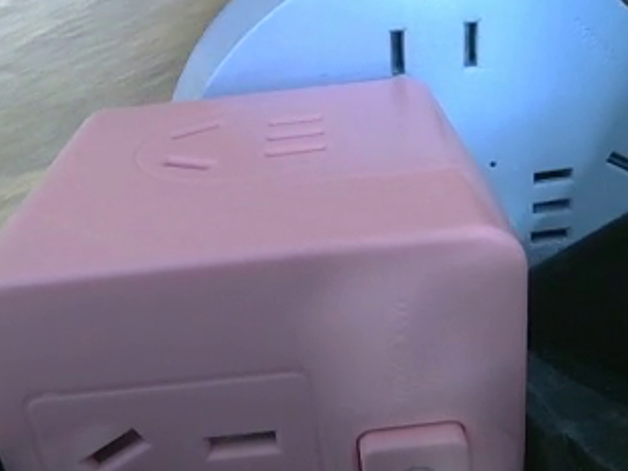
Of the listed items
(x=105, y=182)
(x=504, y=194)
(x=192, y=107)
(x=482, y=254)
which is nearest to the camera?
(x=482, y=254)

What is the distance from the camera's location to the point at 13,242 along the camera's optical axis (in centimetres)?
9.0

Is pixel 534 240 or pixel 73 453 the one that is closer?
pixel 73 453

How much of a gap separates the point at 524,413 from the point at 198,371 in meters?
0.04

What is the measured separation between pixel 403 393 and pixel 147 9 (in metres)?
0.11

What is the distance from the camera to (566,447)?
0.08 meters

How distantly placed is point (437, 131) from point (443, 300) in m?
0.03

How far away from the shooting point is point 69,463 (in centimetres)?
8.9

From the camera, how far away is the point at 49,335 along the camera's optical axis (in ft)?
0.27

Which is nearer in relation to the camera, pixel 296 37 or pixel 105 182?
pixel 105 182

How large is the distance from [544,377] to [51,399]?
0.06 metres

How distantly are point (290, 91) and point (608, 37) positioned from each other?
59 millimetres

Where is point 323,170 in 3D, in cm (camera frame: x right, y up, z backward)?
(0.1, 0.8, -10.0)

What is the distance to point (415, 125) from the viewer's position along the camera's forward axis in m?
0.11

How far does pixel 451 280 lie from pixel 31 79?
0.406 ft

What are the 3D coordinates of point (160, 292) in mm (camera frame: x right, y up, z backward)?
(-16, -6, -81)

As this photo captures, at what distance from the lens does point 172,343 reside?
0.272ft

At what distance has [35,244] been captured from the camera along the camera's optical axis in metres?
0.09

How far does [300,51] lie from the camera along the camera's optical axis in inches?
5.46

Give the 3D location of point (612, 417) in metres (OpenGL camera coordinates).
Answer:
(0.035, -0.021, -0.091)

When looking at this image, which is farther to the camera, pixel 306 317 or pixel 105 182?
pixel 105 182

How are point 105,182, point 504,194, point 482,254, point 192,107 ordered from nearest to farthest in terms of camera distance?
point 482,254
point 105,182
point 192,107
point 504,194

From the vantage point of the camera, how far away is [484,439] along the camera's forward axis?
0.09 m
